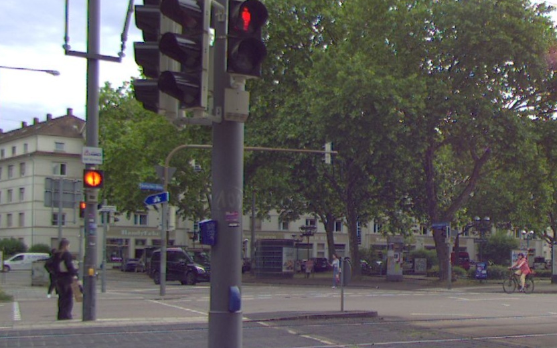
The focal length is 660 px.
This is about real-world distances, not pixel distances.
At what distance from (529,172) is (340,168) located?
15.8 metres

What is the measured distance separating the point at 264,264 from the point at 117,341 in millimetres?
37507

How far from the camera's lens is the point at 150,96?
509 cm

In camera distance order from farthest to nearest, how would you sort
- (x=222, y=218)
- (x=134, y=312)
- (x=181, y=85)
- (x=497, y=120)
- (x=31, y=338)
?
(x=497, y=120)
(x=134, y=312)
(x=31, y=338)
(x=222, y=218)
(x=181, y=85)

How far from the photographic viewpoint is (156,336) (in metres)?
11.7

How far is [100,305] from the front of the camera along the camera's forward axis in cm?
2005

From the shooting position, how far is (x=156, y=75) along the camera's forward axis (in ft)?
17.2

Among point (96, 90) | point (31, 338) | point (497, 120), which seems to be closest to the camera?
point (31, 338)

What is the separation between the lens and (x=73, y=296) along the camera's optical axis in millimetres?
14696

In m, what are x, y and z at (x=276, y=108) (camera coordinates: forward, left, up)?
(43.13, 0.01, 3.97)

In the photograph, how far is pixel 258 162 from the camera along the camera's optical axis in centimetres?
4831

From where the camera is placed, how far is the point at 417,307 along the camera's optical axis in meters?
16.9

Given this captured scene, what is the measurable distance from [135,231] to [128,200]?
2252 cm

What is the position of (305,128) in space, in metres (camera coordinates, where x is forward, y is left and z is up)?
(38.40, -1.62, 2.49)

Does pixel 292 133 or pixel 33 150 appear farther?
pixel 33 150

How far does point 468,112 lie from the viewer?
3248 cm

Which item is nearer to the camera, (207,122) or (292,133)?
(207,122)

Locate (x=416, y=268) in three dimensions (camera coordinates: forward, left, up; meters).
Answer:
(53.97, -11.48, -7.50)

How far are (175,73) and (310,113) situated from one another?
29075 millimetres

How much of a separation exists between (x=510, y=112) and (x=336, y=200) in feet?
77.6

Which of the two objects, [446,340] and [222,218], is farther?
[446,340]

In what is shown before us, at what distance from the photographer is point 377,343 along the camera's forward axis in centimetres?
1016

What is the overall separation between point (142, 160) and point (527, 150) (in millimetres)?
32555
